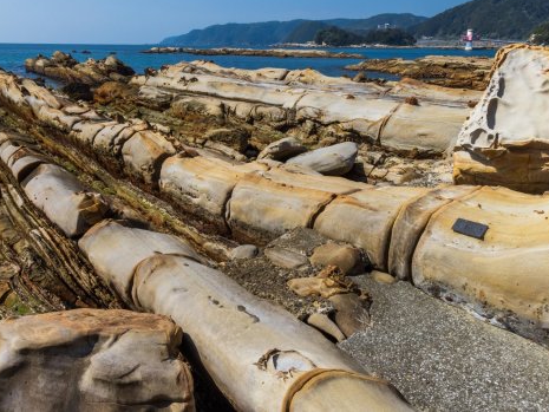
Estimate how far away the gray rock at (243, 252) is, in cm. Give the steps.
Edge pixels: (229, 253), (258, 250)
Real size ≈ 39.5 cm
Size in the image = √((258 - 229)² + (253 - 250)²) = 29 px
Focal length ≈ 440 px
Depth = focal length · real size / size in the image = 440 · 39.5 / 29 = 599.3 cm
